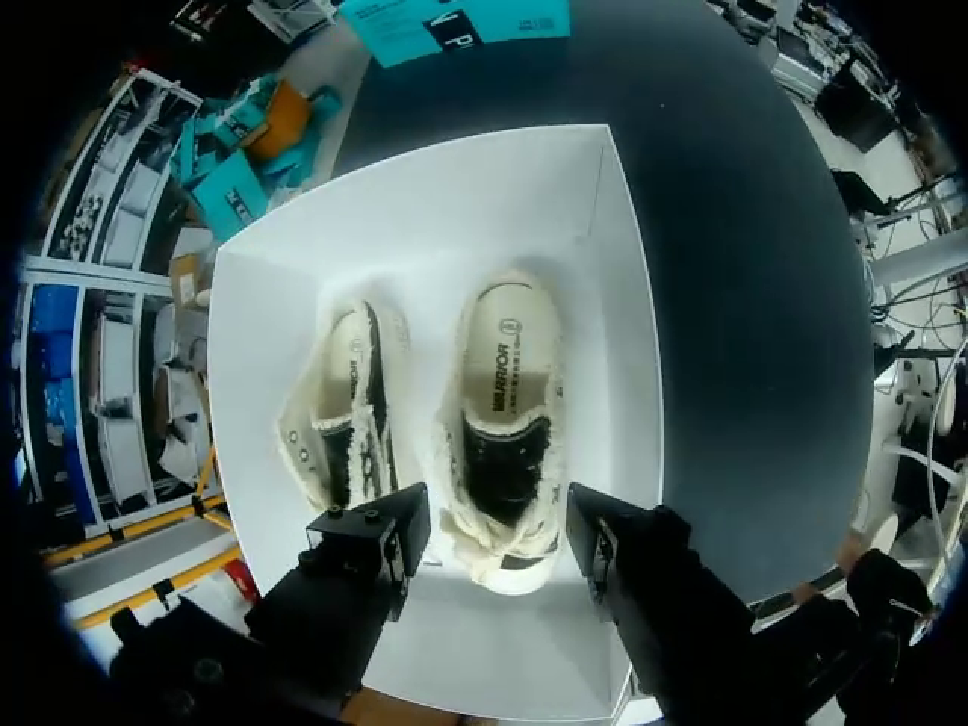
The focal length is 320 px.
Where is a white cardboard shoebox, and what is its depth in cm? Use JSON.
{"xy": [439, 197], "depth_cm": 18.5}
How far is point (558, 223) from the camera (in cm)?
23.2
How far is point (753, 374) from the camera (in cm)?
22.4
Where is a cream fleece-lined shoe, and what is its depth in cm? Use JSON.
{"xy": [505, 425], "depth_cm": 18.8}
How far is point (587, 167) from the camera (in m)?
0.153
